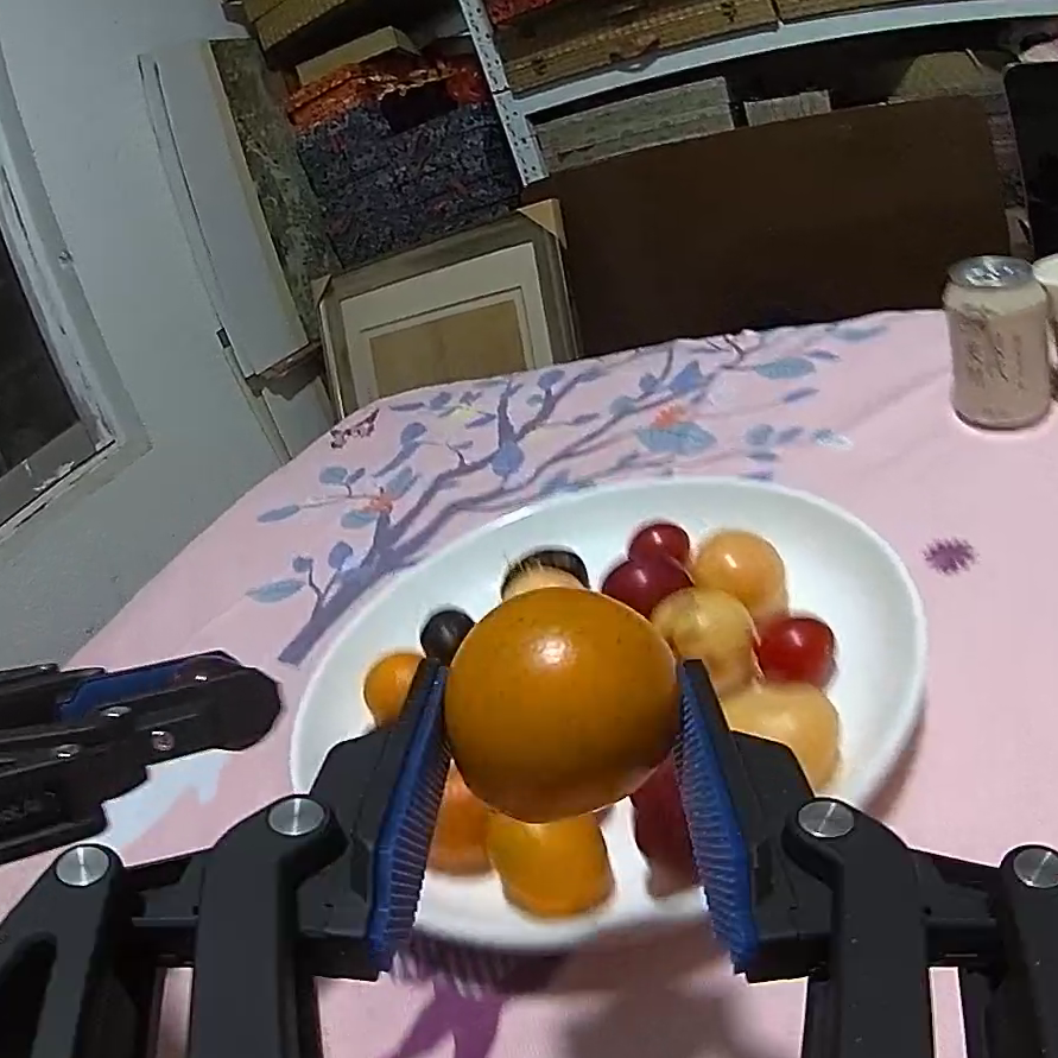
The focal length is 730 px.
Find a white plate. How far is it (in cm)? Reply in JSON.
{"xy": [846, 578], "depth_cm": 28.7}
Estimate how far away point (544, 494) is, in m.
0.486
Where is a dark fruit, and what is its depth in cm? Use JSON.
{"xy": [641, 584], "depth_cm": 29.7}
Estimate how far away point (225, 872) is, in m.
0.064
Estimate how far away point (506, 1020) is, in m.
0.183
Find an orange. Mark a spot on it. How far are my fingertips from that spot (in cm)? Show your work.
Where the fingertips would meet: pixel (570, 697), depth ≈ 12.9 cm
Orange: pixel (562, 685), depth ≈ 10.4 cm
Forward = object depth - fingertip depth = 10.4 - 12.9 = -2.5 cm
Right of the fingertips ≈ -0.1 cm
Down from the fingertips ≈ -0.9 cm
Straight-line distance = √(forward² + right² + down²) = √((-2.5)² + (-0.1)² + (-0.9)²) = 2.7 cm
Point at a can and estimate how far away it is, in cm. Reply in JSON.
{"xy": [998, 305], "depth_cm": 34.4}
